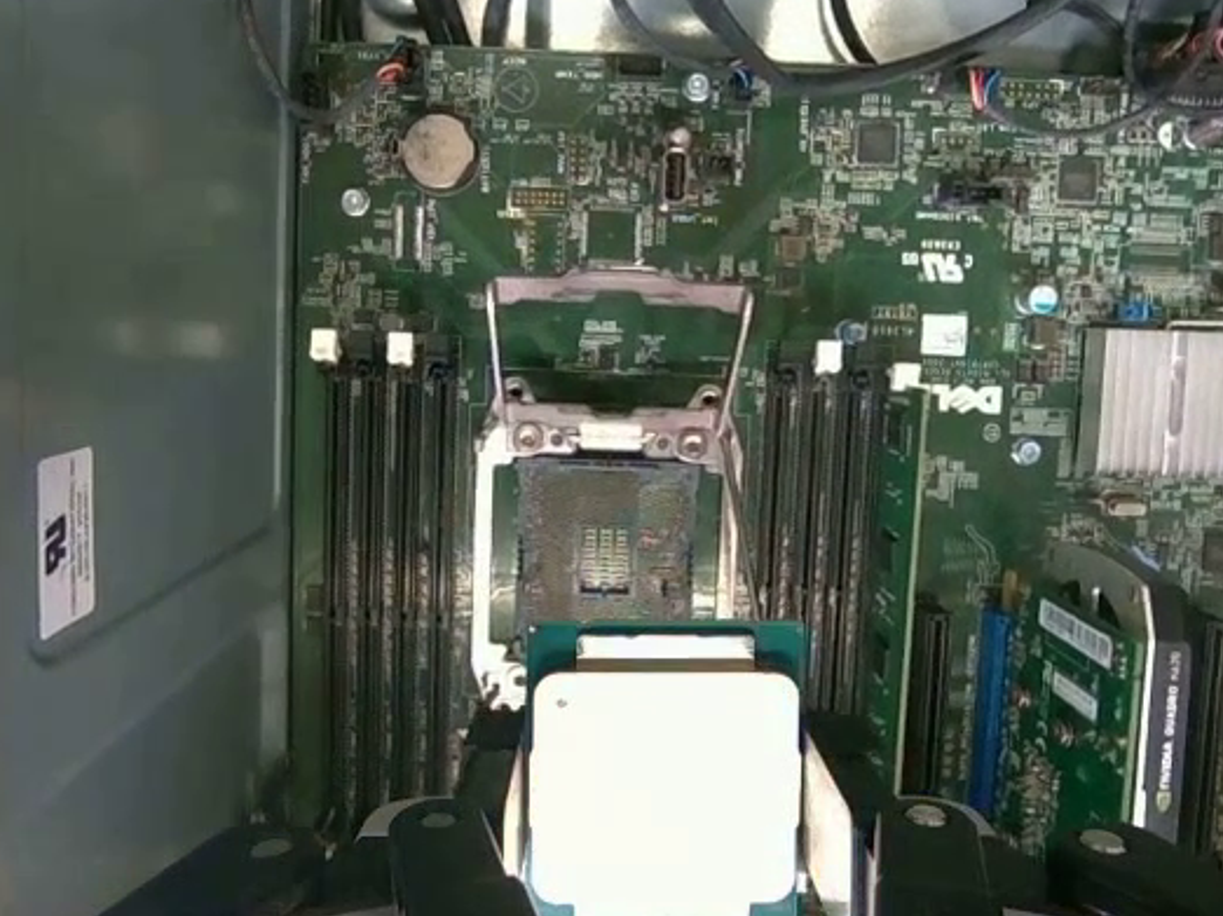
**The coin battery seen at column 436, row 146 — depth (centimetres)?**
about 25.6 cm

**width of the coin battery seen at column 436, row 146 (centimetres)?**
about 2.1 cm

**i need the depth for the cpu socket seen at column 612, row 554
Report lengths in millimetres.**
about 267 mm

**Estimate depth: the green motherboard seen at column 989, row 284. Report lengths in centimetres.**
about 26.7 cm

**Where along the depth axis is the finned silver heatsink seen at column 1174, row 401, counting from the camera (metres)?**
about 0.259 m

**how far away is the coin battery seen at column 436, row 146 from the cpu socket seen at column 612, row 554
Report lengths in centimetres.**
about 12.5 cm

